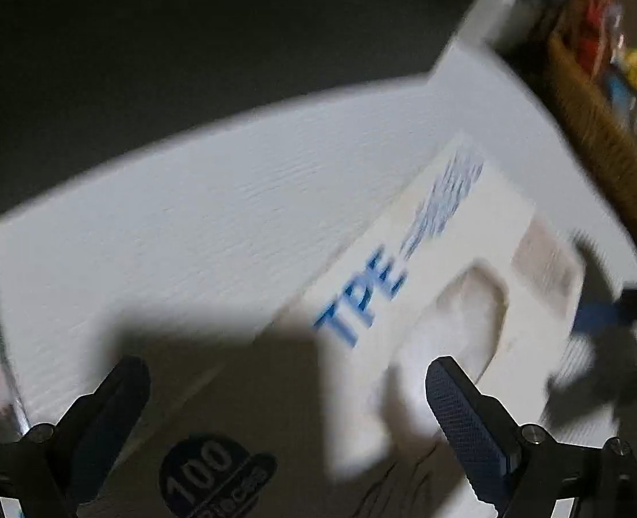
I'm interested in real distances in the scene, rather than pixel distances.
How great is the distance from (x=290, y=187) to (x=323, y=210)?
0.068ft

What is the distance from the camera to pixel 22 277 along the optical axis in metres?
0.121

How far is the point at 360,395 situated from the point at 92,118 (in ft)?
0.584

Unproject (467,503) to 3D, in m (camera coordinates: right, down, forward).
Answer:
(0.078, 0.121, 0.135)

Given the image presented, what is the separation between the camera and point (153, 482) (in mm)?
107

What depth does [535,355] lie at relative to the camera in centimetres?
18.1

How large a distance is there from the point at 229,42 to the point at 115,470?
0.649 ft

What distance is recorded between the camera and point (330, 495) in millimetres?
124

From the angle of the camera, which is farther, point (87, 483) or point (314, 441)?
point (314, 441)

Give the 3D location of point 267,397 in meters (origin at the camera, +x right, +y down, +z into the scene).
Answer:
(-0.020, 0.056, 0.135)

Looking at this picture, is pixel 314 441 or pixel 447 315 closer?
pixel 314 441

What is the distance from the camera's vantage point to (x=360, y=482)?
0.129m

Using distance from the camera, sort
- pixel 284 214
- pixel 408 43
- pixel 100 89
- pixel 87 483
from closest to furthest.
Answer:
pixel 87 483 → pixel 100 89 → pixel 284 214 → pixel 408 43

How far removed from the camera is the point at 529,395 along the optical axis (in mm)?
169

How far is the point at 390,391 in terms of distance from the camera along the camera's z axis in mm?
150

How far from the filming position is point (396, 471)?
0.135 m

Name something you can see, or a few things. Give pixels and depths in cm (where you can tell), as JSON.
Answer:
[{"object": "black container", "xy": [174, 56], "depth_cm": 13.4}, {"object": "wicker basket", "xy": [617, 158]}]
